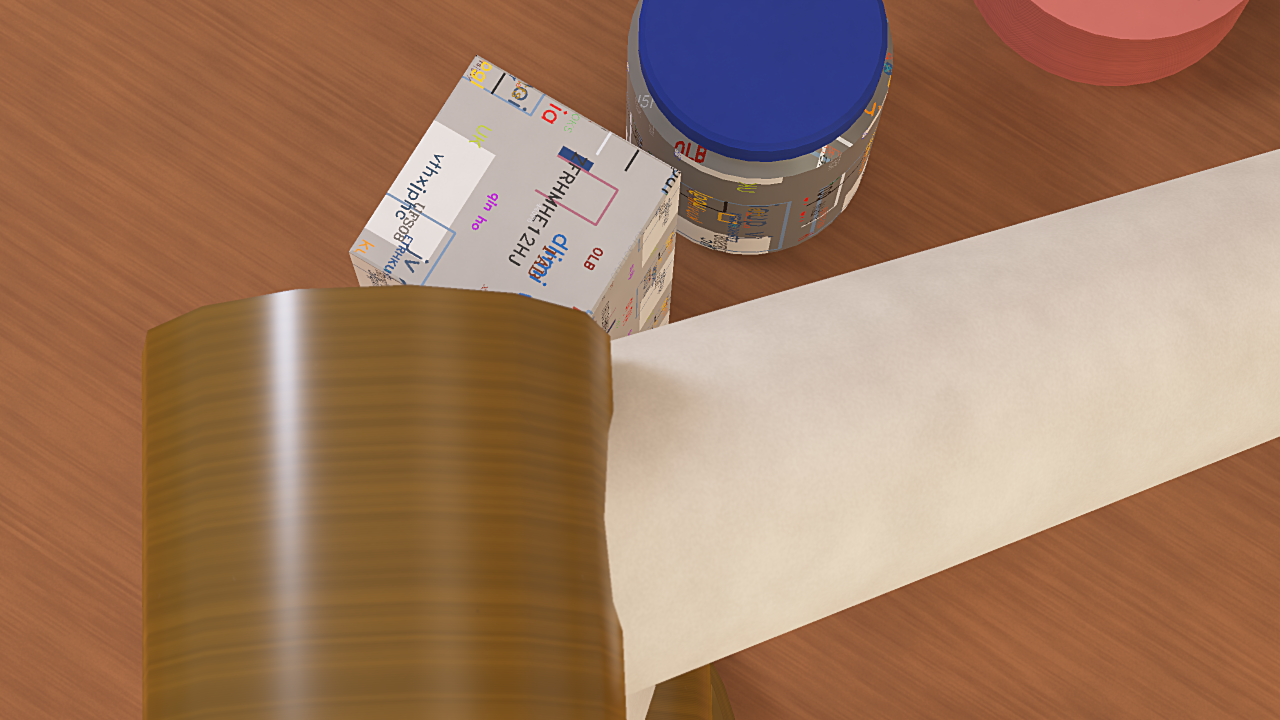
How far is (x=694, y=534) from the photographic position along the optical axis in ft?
1.905

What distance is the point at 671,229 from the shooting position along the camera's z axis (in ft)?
2.798

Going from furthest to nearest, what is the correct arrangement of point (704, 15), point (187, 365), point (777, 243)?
point (777, 243), point (704, 15), point (187, 365)

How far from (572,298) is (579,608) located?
0.257 m

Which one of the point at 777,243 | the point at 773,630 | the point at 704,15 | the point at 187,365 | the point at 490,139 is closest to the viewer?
the point at 187,365

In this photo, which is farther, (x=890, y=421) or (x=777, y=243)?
(x=777, y=243)

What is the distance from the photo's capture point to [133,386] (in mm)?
976

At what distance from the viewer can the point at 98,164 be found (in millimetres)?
994

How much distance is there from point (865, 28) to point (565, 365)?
35.7cm

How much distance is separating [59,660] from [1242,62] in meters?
0.464

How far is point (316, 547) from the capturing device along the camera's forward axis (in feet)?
1.732

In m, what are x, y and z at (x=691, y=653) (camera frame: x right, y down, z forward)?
(0.011, 0.062, 0.597)

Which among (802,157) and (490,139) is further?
(802,157)

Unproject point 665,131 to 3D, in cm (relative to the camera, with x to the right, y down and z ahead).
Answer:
(0.8, -7.3, 89.8)

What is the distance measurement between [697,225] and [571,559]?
424 millimetres

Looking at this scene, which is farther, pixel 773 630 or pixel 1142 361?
pixel 1142 361

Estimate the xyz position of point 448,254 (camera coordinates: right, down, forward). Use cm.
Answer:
(-5.4, -3.0, 79.9)

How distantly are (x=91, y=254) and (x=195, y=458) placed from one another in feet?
1.504

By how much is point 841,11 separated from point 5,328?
1.030ft

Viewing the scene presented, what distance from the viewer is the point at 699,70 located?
88.4cm

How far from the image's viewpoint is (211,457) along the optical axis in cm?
54.1

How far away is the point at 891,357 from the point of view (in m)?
0.629

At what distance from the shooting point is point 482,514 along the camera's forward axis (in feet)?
1.757
